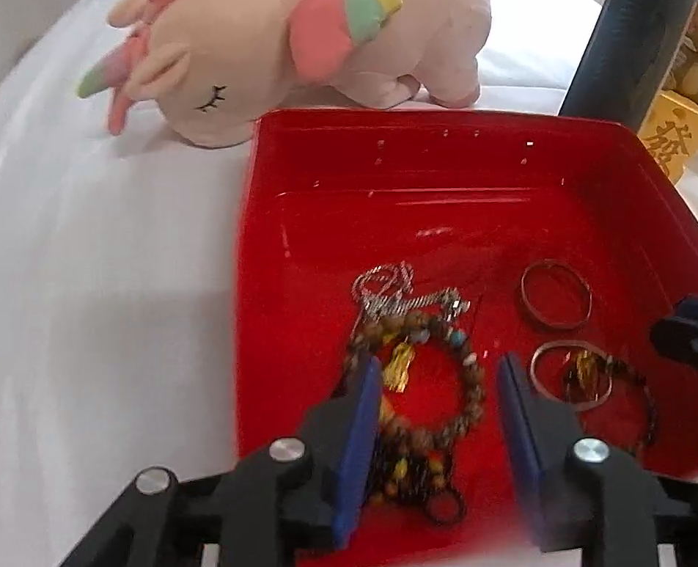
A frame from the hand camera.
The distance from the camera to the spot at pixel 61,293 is 247 mm.
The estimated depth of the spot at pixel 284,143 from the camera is 259 mm.
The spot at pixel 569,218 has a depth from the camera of 296 mm.
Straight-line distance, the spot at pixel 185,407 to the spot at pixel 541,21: 654 mm.
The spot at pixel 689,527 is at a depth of 55 mm.
